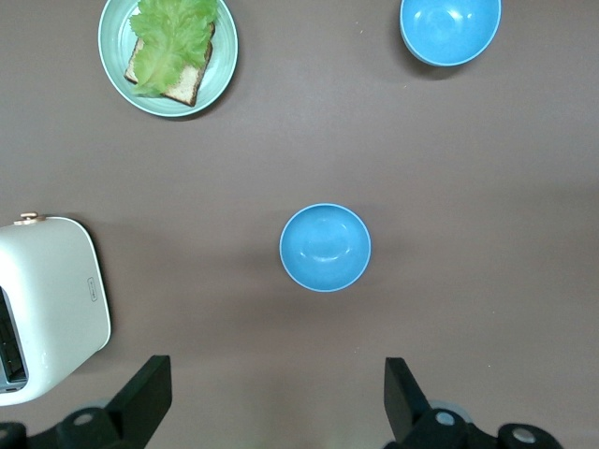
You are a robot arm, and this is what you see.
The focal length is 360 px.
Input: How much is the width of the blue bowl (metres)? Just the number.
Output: 0.137
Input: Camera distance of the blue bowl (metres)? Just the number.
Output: 0.572
